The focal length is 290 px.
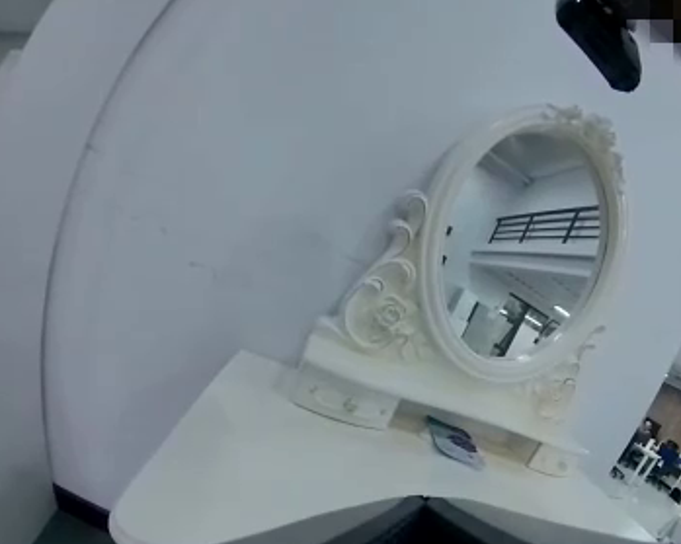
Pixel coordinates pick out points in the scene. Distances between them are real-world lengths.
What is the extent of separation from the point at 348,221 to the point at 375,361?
278 mm

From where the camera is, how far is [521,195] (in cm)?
59.7

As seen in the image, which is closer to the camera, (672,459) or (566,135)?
(566,135)

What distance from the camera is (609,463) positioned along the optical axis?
0.640m

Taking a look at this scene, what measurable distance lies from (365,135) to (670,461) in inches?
281.23

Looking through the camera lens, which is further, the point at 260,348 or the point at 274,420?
the point at 260,348

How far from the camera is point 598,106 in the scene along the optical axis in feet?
1.888

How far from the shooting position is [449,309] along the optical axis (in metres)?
0.587

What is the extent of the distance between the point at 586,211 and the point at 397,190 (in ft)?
1.622

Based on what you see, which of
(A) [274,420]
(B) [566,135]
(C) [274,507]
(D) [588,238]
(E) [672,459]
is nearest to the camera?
(C) [274,507]

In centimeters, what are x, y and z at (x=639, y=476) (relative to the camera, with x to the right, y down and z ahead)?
(508.4, 334.8, 254.7)

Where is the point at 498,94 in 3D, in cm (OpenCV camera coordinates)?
(31.5, -41.5, 57.9)

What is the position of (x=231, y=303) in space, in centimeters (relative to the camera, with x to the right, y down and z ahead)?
(-21.9, 5.6, 60.6)

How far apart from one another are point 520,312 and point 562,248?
20.5cm

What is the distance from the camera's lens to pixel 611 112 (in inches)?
22.66

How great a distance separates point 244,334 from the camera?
23.93 inches

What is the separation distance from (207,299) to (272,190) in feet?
0.802

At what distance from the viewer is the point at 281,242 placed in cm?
60.1

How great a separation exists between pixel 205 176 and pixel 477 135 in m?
0.529

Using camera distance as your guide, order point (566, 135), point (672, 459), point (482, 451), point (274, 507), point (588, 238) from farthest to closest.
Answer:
point (672, 459) > point (588, 238) > point (566, 135) > point (482, 451) > point (274, 507)

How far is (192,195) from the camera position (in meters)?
0.597

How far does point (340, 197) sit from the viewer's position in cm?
59.7

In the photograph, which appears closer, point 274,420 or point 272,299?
point 274,420
